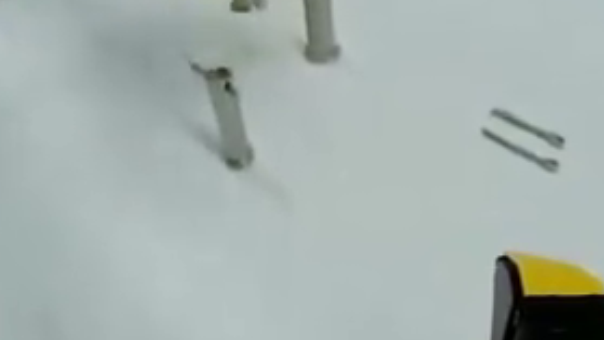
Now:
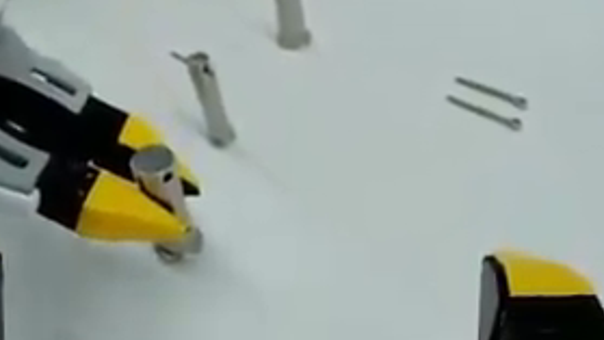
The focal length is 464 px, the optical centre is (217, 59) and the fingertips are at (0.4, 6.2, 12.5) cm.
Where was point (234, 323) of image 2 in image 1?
out of view
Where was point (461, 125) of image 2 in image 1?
[494, 161]
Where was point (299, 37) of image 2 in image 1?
[328, 51]
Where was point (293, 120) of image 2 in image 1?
[317, 142]
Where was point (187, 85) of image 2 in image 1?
[204, 99]
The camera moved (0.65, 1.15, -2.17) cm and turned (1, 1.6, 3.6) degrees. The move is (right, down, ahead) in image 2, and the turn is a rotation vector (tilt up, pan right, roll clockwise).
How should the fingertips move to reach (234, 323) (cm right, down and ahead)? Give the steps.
Match in image 1: out of view, so can't triangulate
Depth ≈ 18.5 cm
Right of the camera ≈ 0.8 cm
Down from the camera ≈ 11.9 cm
From the fingertips = (right, down, depth) − fingertips = (0.8, 11.9, 18.5) − (0.4, 6.2, 12.5) = (0.4, 5.7, 6.0) cm
If I closed now, would that point be between the fingertips? no
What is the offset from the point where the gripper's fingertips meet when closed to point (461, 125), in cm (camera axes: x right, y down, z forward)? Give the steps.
Match in image 1: (494, 161)
Lens distortion: too large to triangulate
Depth ≈ 24.5 cm
Right of the camera ≈ 14.4 cm
Down from the camera ≈ 3.9 cm
From the fingertips = (right, down, depth) − fingertips = (14.4, 3.9, 24.5) − (0.4, 6.2, 12.5) = (14.0, -2.3, 12.0) cm
If I closed now, would that point be between the fingertips? no
